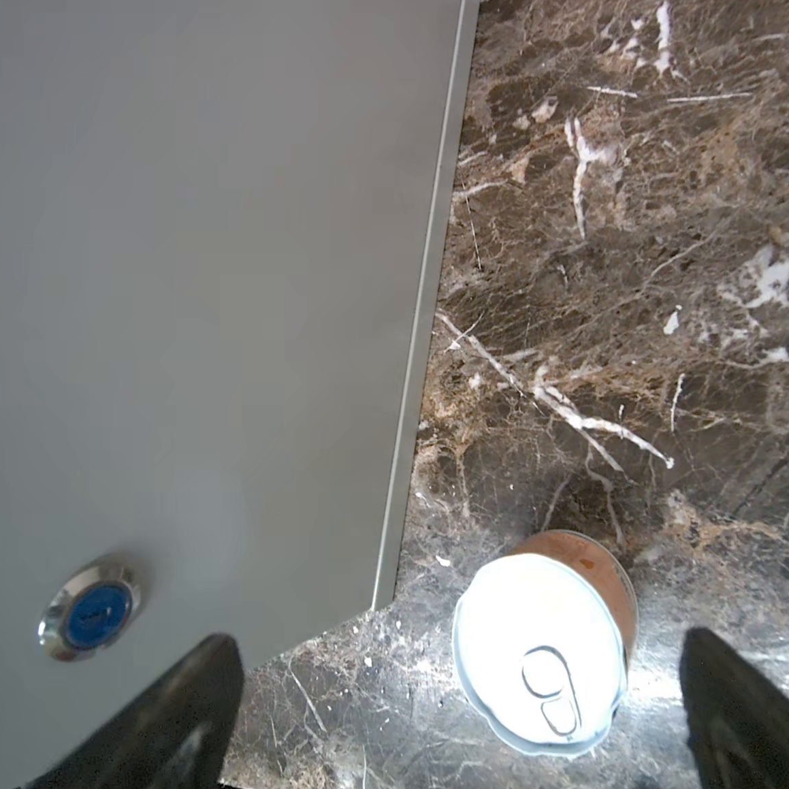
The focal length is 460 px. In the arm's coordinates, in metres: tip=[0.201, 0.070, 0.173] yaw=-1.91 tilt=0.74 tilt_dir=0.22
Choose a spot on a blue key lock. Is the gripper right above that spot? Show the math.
Blue key lock: at (92, 618)
Spot straight below the gripper: (575, 554)
Offset right in the picture ≈ -0.114 m
Offset up in the picture ≈ -0.003 m
Picture right, in the arm's axes = (cos(yaw), sin(yaw)) = (cos(-1.91), sin(-1.91)) = (-0.333, -0.943)
Picture up, in the arm's axes = (-sin(yaw), cos(yaw)) = (0.943, -0.333)
Move = offset right * picture right + offset up * picture up = -0.114 * (-0.333, -0.943) + (-0.003) * (0.943, -0.333) = (0.035, 0.109) m
Goal = tip + move = (0.201, 0.070) + (0.035, 0.109) = (0.236, 0.179) m
Distance to move = sqrt(0.035^2 + 0.109^2) = 0.114 m
Lined up (within 0.02 m)? 0.114 >= 0.02, so no
